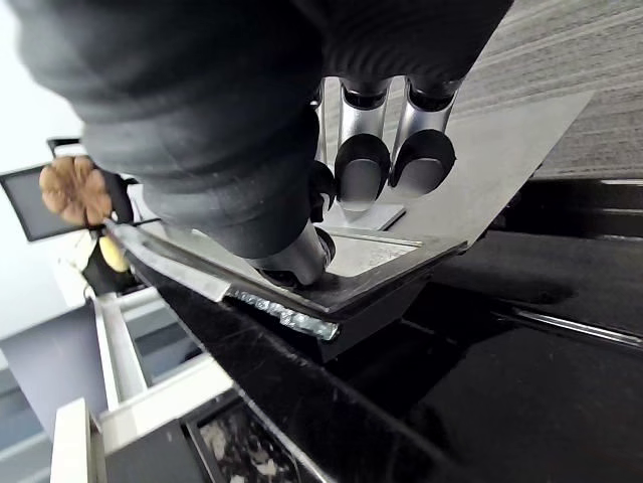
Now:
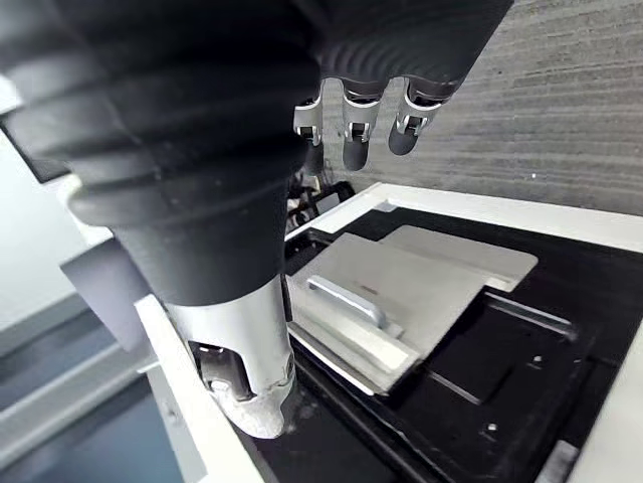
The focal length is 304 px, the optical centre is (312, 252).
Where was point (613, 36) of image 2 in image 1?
out of view
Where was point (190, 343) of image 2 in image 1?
on the gripper
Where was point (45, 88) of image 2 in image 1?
moved
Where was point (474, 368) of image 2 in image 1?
out of view
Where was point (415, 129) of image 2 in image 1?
moved
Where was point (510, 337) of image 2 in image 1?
out of view
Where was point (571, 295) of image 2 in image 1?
out of view
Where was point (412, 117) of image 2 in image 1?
moved
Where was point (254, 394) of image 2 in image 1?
moved
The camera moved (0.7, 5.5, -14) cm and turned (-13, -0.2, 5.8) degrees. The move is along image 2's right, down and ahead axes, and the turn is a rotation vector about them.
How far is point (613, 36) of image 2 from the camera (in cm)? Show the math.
Same point in image 1: out of view, so can't triangulate
Estimated depth ≈ 45.1 cm
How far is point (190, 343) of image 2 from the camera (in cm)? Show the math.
Same point in image 1: it moves with the camera, so can't triangulate
Estimated depth ≈ 7.6 cm
